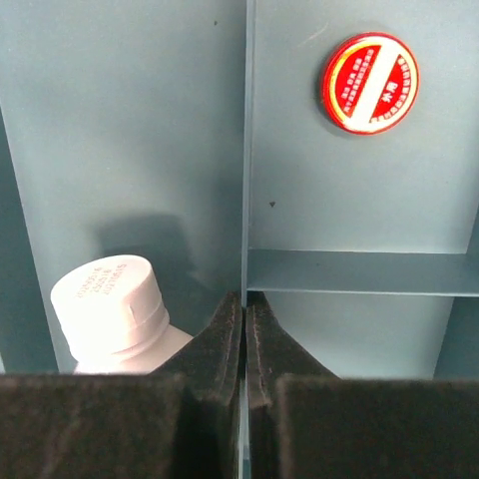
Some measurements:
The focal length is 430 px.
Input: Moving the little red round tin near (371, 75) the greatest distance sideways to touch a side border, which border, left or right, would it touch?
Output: left
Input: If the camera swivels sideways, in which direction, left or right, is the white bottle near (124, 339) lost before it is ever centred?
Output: right
